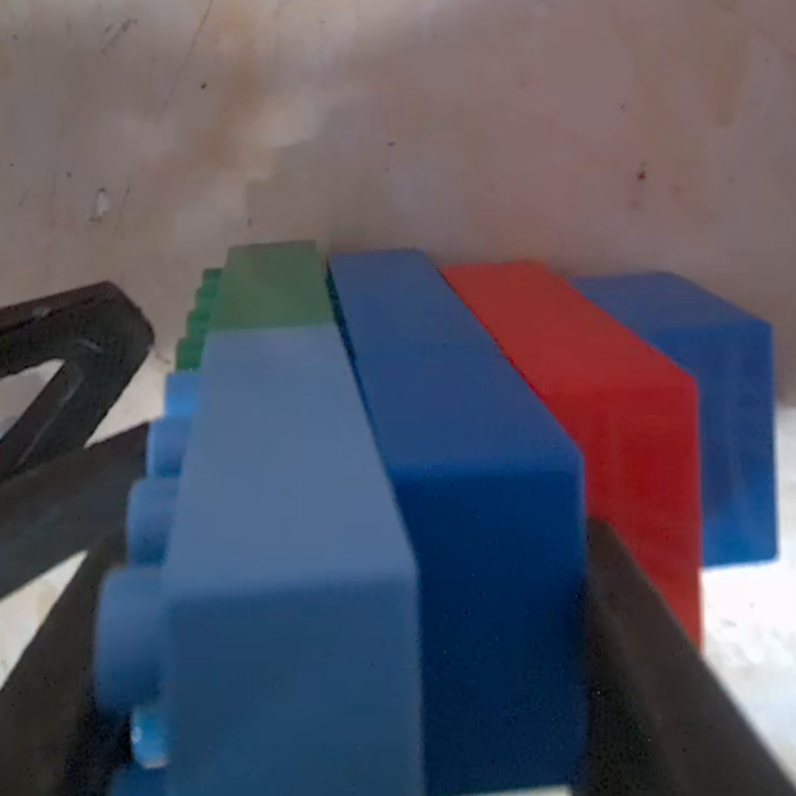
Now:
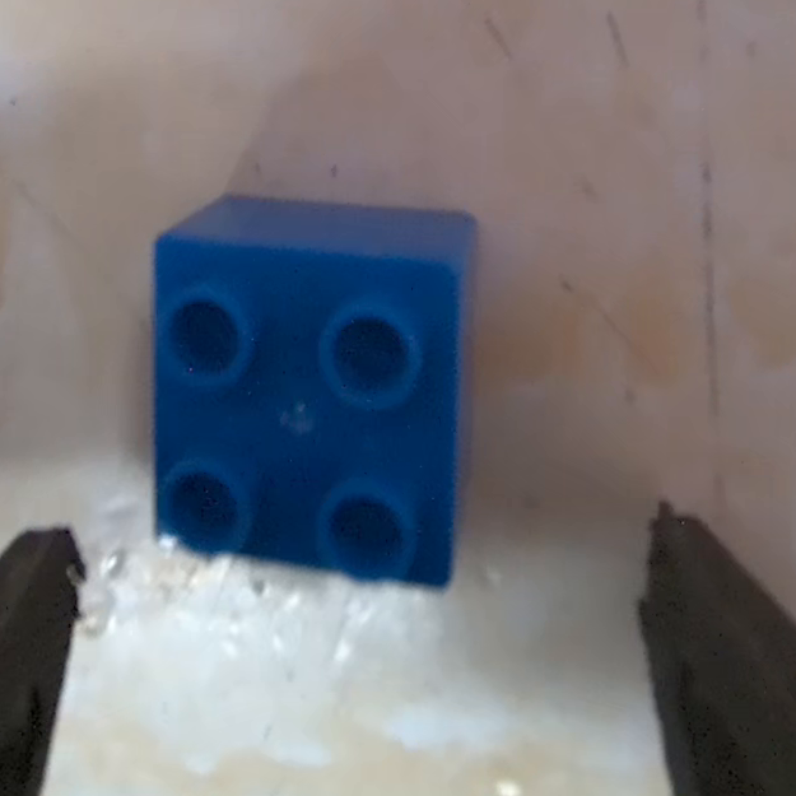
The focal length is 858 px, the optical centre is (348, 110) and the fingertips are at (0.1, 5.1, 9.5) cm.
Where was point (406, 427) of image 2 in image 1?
out of view
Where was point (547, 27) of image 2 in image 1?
out of view
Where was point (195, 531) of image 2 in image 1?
out of view
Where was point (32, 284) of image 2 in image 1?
[762, 105]
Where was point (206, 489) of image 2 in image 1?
out of view
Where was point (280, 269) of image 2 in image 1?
out of view
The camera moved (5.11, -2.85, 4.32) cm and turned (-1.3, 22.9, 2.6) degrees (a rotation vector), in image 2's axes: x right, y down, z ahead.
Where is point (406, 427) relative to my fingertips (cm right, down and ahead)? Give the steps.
Same point in image 1: out of view, so can't triangulate
Estimated depth ≈ 8.6 cm
Right of the camera ≈ 0.6 cm
Down from the camera ≈ 3.0 cm
From the fingertips = (right, down, depth) - fingertips = (0.6, 3.0, 8.6) - (0.1, 5.1, 9.5) = (0.5, -2.1, -0.9) cm
If I closed now, would that point be between the fingertips? no
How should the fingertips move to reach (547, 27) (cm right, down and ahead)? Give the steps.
Same point in image 1: out of view, so can't triangulate
Estimated depth ≈ 10.0 cm
Right of the camera = (x - centre x) * depth / focal length = (547 - 348) * 10.0 / 858 = 2.3 cm
Down from the camera = (y - centre y) * depth / focal length = (27 - 110) * 10.0 / 858 = -1.0 cm
From the fingertips = (right, down, depth) - fingertips = (2.3, -1.0, 10.0) - (0.1, 5.1, 9.5) = (2.2, -6.1, 0.5) cm
If I closed now, would that point be between the fingertips? no
